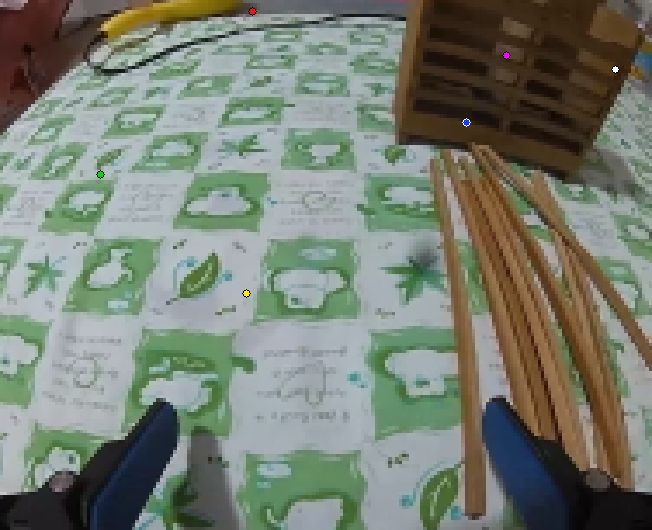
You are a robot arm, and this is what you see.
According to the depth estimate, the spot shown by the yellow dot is 15.5 cm from the camera.
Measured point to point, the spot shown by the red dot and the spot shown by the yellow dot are 50.5 cm apart.
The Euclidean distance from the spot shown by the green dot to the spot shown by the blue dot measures 23.5 cm.
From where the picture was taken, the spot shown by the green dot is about 20.2 cm away.
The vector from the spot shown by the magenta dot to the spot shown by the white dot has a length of 7.9 cm.
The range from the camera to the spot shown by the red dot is 46.1 cm.
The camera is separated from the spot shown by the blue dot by 21.7 cm.
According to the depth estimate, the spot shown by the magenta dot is 17.7 cm from the camera.
